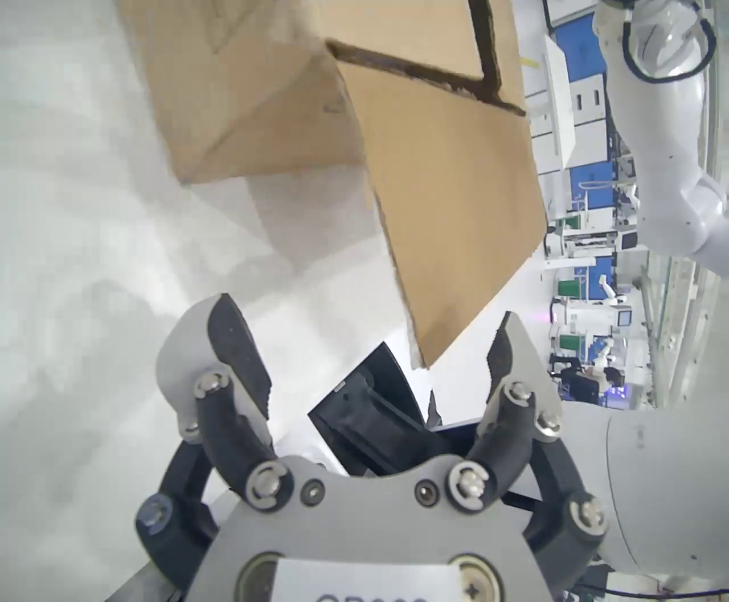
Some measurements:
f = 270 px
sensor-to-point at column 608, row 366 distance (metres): 4.862
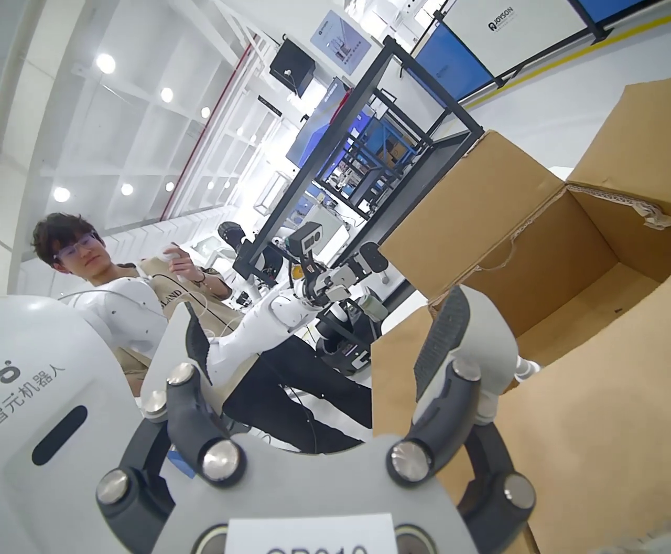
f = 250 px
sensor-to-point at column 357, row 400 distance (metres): 1.109
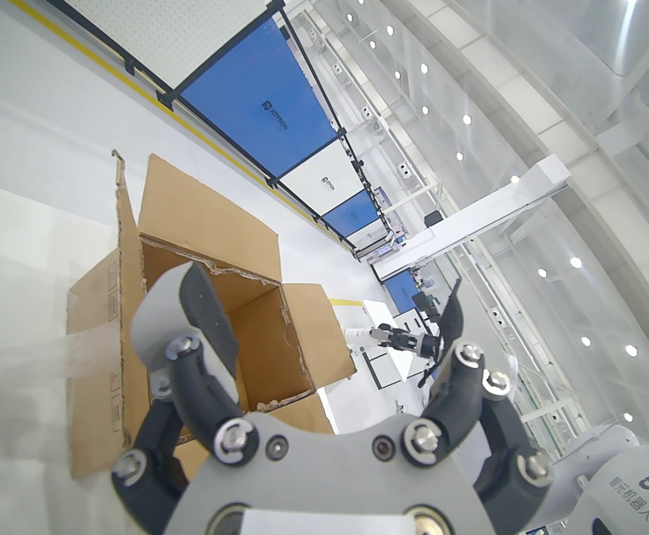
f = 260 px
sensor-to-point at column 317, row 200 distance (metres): 3.902
